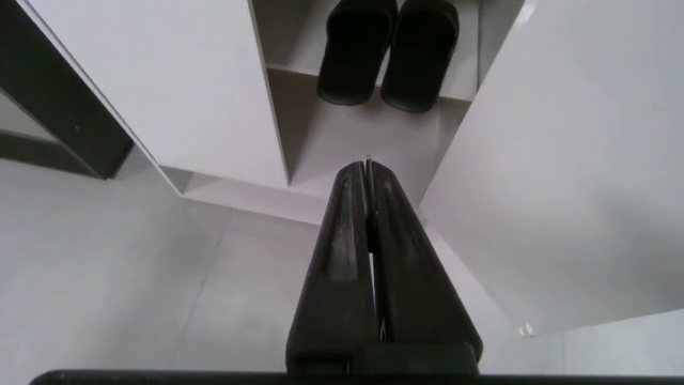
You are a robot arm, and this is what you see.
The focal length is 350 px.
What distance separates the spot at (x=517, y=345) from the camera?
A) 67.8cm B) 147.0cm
A
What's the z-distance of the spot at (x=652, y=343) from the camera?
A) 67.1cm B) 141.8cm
A
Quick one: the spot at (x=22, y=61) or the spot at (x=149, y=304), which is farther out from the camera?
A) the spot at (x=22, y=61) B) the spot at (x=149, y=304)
B
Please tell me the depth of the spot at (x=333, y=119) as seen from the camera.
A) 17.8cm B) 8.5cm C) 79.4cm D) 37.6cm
C
